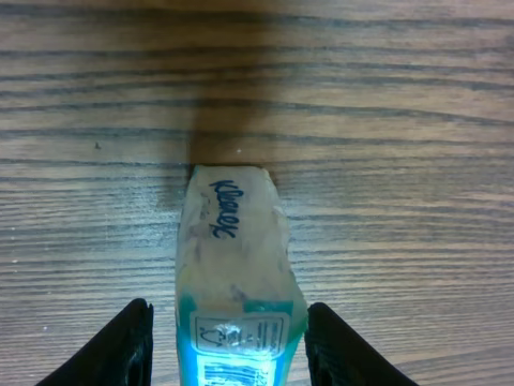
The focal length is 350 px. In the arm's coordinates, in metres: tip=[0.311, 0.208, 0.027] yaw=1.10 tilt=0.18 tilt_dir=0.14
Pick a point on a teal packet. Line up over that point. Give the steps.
Teal packet: at (240, 305)
Where the gripper would land: (229, 239)
Error right in the picture ~ -0.001 m
Error up in the picture ~ 0.022 m, ignoring height (the point only appears below the landing spot because of the viewpoint)
Picture right, in the arm's axes = (cos(yaw), sin(yaw)) = (cos(1.10), sin(1.10)) = (0.454, 0.891)
Picture up, in the arm's axes = (-sin(yaw), cos(yaw)) = (-0.891, 0.454)
Move = error right * picture right + error up * picture up = -0.001 * (0.454, 0.891) + 0.022 * (-0.891, 0.454) = (-0.020, 0.009) m
Goal = tip + move = (0.311, 0.208) + (-0.020, 0.009) = (0.291, 0.217) m
Distance to move = sqrt((-0.020)**2 + 0.009**2) = 0.022 m
Lined up to begin with (within 0.02 m)? 0.022 >= 0.02, so no
